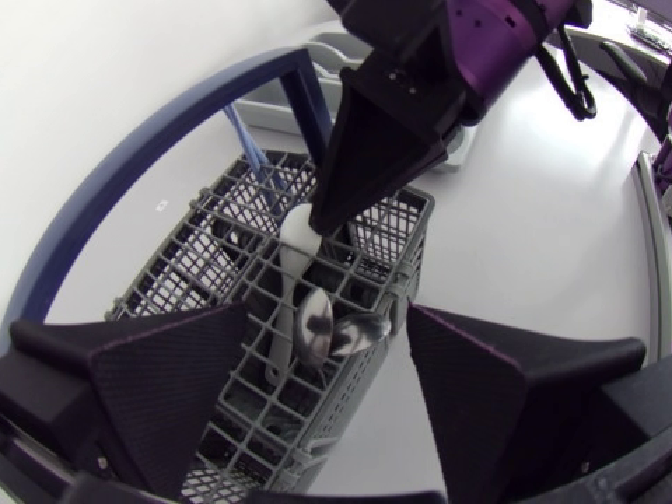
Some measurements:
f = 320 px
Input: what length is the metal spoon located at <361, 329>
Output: 2.3 cm
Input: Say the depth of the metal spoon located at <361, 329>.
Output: 11.5 cm
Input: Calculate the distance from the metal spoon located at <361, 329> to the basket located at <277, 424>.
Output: 6.2 cm
